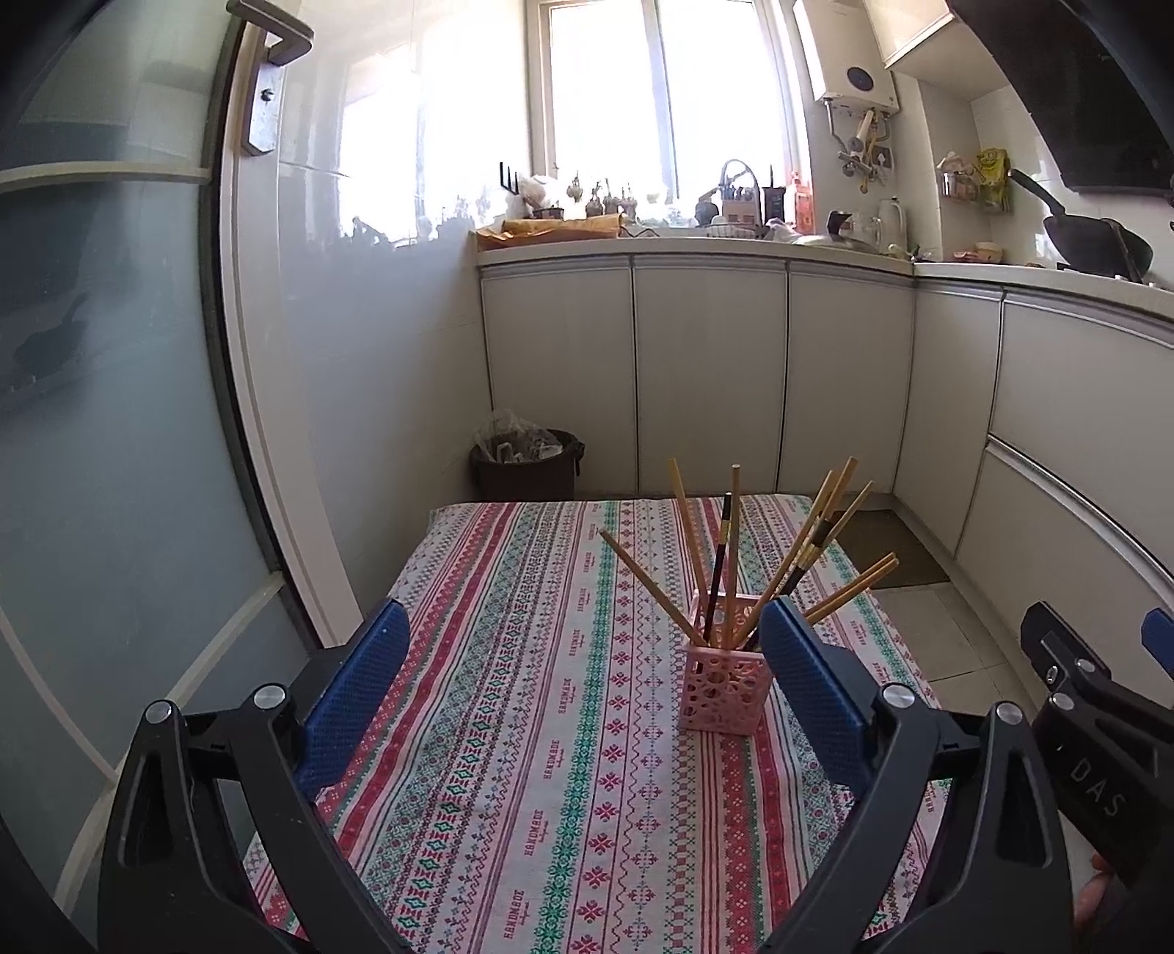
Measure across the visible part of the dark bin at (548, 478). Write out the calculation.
Real size: about 26.0 cm
Edge pixels: (470, 464), (579, 464)
Size in pixels = 579 - 470 = 109 px
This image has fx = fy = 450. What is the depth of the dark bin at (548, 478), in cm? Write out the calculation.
Distance from the camera = focal length * real size / size in pixels = 450 * 26.0 / 109 = 107.3 cm
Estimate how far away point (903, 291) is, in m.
0.936
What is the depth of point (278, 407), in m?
0.332
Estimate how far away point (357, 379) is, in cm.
63.0
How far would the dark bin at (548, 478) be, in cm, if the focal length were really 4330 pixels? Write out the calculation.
Distance from the camera = focal length * real size / size in pixels = 4330 * 26.0 / 109 = 1032.8 cm
